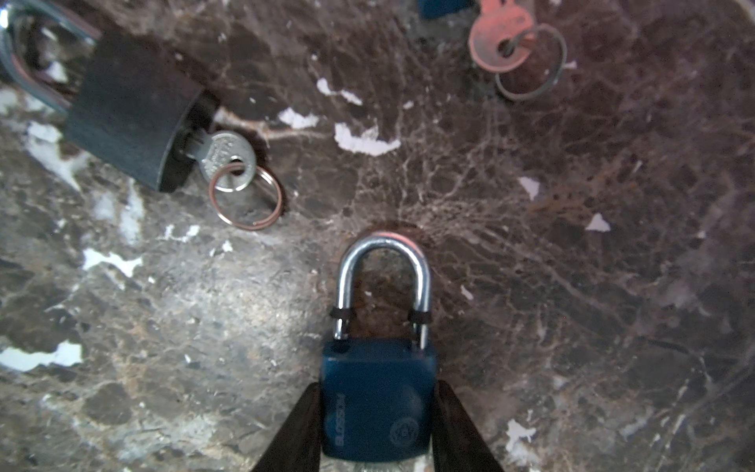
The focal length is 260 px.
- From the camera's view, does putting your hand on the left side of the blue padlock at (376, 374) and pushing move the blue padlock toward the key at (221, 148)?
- no
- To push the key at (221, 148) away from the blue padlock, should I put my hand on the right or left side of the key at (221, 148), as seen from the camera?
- right
